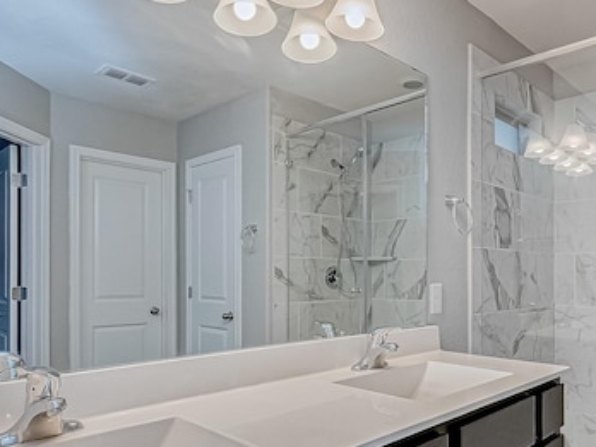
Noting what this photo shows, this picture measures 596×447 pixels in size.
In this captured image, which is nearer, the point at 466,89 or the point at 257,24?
the point at 257,24

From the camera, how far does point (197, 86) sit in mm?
1414

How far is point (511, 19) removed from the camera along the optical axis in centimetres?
237

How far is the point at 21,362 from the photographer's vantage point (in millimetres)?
1037

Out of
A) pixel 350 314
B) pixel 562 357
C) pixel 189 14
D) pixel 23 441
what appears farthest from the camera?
pixel 562 357

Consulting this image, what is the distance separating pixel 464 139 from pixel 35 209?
65.6 inches

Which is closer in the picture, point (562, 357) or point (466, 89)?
point (466, 89)

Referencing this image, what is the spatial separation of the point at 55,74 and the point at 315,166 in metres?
0.74

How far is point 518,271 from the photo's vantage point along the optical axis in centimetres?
243

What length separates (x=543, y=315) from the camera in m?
2.60

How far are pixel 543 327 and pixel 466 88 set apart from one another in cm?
138

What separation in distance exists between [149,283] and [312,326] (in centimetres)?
53

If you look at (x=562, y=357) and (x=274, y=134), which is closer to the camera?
(x=274, y=134)

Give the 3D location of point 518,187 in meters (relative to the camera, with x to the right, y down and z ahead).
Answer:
(1.14, -0.19, 2.48)

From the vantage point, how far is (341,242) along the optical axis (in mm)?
1717

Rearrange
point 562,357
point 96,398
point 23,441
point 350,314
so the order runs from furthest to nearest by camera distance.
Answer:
point 562,357 > point 350,314 > point 96,398 > point 23,441

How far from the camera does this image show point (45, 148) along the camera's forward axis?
1.20 meters

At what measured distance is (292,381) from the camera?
1.43 meters

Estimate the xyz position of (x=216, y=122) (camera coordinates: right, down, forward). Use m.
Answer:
(-0.20, -0.26, 1.44)

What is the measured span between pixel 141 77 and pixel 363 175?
0.79 metres

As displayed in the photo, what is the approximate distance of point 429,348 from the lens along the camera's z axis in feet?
6.16

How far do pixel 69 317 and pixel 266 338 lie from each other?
51 centimetres

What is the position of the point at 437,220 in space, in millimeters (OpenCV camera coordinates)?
(579, -14, 2015)
